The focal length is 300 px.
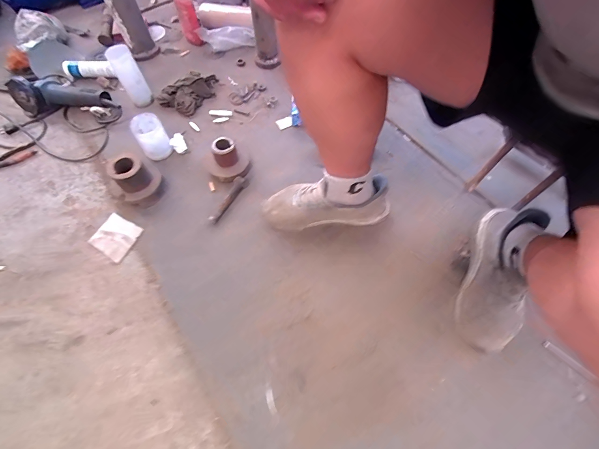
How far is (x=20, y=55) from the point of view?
1.08 meters

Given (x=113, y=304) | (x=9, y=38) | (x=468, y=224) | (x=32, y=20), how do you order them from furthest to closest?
(x=9, y=38)
(x=32, y=20)
(x=468, y=224)
(x=113, y=304)

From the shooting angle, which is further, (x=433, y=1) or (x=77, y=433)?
(x=77, y=433)

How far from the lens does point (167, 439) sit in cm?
55.4

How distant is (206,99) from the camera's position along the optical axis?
0.98 m

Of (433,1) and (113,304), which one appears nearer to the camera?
(433,1)

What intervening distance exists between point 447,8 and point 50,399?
90.6cm

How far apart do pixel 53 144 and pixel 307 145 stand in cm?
79.3

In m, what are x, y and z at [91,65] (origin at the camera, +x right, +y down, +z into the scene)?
(-0.705, -0.538, 1.016)

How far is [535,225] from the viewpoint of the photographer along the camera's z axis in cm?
55.8

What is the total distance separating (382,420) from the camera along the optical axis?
0.56m

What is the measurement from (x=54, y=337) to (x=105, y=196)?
1.210ft

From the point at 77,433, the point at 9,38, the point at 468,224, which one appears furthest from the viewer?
the point at 9,38

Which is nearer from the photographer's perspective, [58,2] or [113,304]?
[113,304]

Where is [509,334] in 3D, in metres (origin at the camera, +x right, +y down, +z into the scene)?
(0.415, 0.218, 0.593)

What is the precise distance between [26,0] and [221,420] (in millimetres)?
1856

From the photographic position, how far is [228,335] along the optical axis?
2.074 feet

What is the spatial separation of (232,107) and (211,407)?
827mm

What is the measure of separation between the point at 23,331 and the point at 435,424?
2.884 ft

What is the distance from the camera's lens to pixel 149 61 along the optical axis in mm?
1106

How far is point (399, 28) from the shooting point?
33.4 centimetres

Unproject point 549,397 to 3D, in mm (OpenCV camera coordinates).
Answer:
(481, 333, 578)

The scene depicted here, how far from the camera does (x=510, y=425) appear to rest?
0.56 metres
